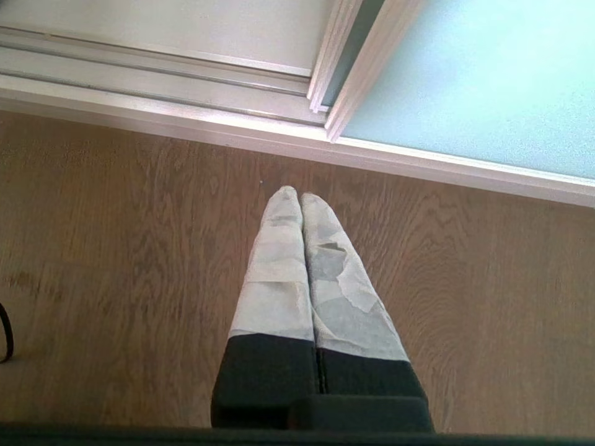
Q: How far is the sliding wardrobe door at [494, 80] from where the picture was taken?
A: Seen from the camera, the sliding wardrobe door at [494, 80] lies at a depth of 38.6 centimeters.
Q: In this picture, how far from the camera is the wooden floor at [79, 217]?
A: The depth of the wooden floor at [79, 217] is 58.2 centimeters.
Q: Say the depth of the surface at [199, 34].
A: The surface at [199, 34] sits 56.4 centimeters from the camera.
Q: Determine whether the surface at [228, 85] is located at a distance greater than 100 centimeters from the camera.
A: no
